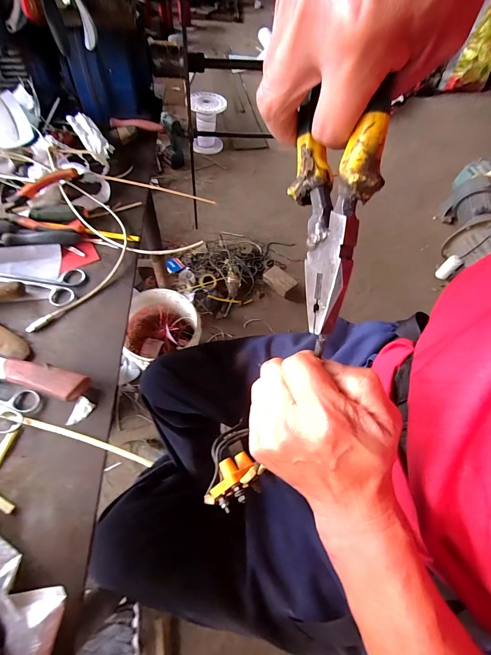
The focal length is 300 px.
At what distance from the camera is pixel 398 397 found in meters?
0.312

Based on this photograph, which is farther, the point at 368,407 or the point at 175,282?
the point at 175,282

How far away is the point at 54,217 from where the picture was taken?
0.447 m

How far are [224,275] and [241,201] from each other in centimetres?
60.1

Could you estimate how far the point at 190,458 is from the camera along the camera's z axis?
24.25 inches

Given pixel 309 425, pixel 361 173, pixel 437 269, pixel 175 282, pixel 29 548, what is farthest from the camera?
pixel 437 269

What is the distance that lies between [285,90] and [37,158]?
0.496m

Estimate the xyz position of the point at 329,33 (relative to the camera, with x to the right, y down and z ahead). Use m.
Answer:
(0.036, -0.129, 0.131)

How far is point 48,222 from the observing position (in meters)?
0.448

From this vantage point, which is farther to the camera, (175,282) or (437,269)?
(437,269)

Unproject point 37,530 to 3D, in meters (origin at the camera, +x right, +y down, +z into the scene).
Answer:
(-0.190, 0.184, 0.268)

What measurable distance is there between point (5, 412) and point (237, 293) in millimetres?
950

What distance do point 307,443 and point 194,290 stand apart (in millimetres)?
1020

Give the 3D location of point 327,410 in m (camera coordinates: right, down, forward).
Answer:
(0.048, 0.049, 0.180)

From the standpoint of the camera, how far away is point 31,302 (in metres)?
0.391

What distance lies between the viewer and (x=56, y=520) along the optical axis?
274mm

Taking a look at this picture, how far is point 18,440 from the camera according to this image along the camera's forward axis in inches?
11.94

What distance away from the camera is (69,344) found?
362mm

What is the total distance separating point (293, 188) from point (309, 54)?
0.211 ft

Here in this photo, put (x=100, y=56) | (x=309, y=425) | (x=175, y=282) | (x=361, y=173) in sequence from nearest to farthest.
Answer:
(x=361, y=173) → (x=309, y=425) → (x=100, y=56) → (x=175, y=282)

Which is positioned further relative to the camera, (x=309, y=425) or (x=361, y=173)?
(x=309, y=425)

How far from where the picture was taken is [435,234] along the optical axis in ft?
4.705

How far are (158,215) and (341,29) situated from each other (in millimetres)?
1338
